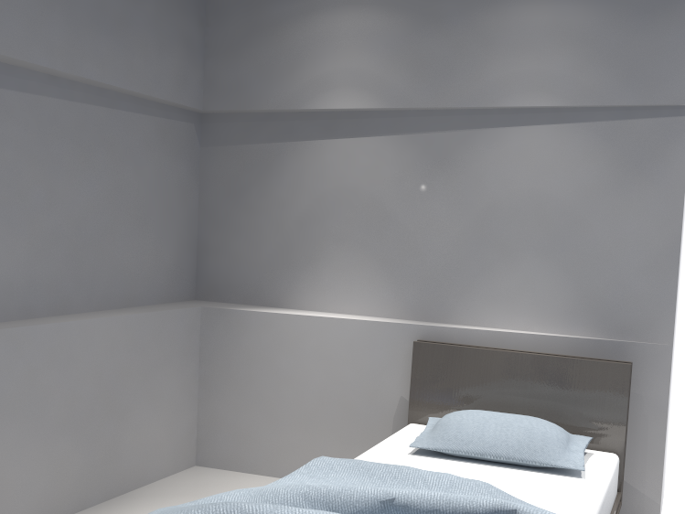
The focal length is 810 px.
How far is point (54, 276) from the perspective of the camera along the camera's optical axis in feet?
12.3

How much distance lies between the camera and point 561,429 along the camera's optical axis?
11.4 ft

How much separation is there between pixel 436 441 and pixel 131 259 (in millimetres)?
1891

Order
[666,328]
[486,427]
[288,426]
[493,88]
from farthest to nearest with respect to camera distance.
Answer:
[288,426]
[493,88]
[666,328]
[486,427]

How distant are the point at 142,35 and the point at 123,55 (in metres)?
0.19

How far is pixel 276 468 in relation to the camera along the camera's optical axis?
4368 mm

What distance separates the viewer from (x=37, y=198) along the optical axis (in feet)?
11.9

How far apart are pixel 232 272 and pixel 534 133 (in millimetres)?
1867

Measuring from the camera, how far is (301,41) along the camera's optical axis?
4.41 metres

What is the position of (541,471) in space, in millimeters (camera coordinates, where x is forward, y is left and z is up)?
(3274, -811, -872)

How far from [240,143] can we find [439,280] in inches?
55.8

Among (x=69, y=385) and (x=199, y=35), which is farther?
(x=199, y=35)

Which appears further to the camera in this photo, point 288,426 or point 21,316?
point 288,426

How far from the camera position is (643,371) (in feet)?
12.5

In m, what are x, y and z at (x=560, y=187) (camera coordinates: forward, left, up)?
(3.96, -1.06, 0.34)

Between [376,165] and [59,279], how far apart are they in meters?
1.71

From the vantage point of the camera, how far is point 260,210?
4.64m

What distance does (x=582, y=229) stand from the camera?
12.9 ft

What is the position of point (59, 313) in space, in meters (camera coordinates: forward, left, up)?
(3.80, 1.33, -0.26)

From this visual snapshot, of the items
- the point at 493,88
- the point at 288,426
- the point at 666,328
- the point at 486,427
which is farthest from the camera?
the point at 288,426

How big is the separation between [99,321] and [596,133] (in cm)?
251

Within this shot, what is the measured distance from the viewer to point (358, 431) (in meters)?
4.23
